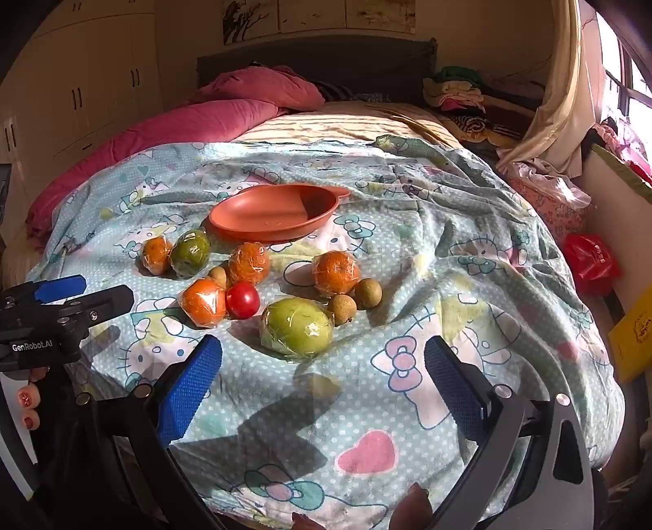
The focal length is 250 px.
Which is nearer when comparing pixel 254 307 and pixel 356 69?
pixel 254 307

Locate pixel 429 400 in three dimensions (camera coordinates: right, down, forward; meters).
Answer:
(0.069, 0.085, 0.136)

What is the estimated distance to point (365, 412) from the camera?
13.1 centimetres

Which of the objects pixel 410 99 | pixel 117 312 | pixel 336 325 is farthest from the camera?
pixel 410 99

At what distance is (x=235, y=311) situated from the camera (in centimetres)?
19.5

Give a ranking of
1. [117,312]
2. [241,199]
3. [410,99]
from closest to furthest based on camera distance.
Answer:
[117,312]
[241,199]
[410,99]

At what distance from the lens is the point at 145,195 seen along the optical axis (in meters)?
0.365

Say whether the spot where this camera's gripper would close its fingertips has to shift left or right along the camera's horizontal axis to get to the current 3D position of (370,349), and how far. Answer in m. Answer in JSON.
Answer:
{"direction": "right", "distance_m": 0.029}

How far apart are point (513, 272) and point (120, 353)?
0.391 m

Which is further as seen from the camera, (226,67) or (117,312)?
(226,67)

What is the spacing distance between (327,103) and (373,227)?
143.5 centimetres

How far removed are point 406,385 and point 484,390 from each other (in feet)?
0.281

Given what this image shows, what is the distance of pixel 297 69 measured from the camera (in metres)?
1.476

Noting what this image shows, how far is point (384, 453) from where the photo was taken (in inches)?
4.54

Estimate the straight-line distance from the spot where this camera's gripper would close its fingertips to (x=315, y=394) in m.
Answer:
0.037

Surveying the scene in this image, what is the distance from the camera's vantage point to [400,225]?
255 mm

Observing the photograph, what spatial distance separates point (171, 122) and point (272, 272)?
619 millimetres

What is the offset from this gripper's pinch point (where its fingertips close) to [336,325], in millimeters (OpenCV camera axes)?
(9, 8, 63)

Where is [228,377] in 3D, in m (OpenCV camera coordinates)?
(-0.063, 0.073, 0.149)

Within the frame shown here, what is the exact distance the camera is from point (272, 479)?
4.23 inches

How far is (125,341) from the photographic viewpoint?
0.568ft

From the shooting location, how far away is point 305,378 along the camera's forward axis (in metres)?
0.145

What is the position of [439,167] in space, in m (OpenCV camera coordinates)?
(0.222, -0.194, 0.415)

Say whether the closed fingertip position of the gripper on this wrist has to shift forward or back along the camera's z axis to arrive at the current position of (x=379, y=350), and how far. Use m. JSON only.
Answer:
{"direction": "forward", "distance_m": 0.025}

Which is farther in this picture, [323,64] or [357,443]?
[323,64]

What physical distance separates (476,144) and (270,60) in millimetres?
1661

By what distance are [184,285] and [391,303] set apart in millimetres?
194
